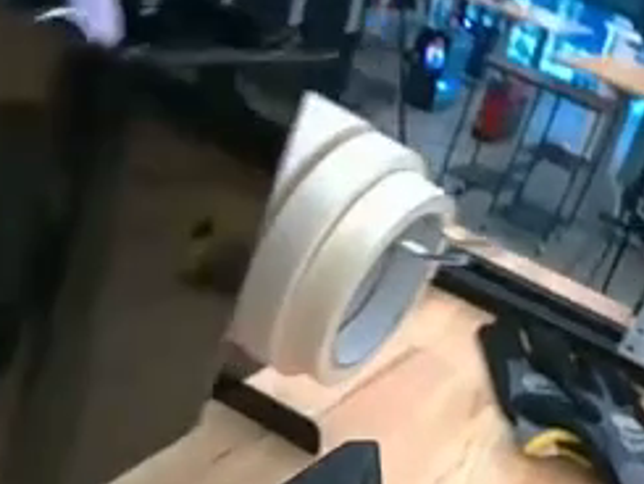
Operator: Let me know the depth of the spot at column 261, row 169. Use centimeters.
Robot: 25.8 cm
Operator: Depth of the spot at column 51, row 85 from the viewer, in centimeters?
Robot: 19.9 cm
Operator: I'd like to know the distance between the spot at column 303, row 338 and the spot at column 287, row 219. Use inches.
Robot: 1.9 in
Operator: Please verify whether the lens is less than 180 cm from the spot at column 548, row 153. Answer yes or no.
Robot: no
